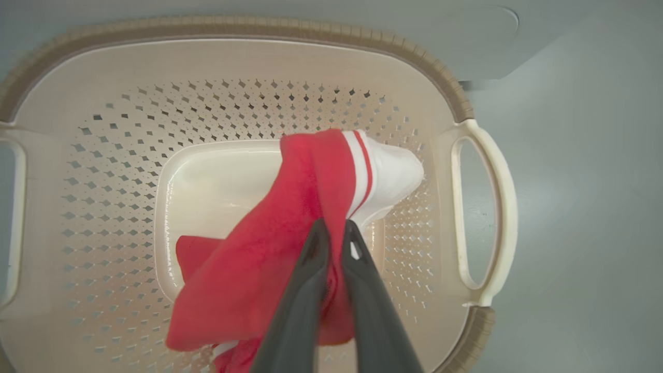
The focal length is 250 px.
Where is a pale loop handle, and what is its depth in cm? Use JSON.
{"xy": [470, 132], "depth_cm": 12.7}
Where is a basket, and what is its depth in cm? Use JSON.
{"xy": [137, 89], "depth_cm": 16.6}
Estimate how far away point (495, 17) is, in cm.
18.4
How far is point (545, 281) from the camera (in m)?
0.276
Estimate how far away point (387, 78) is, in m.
0.155
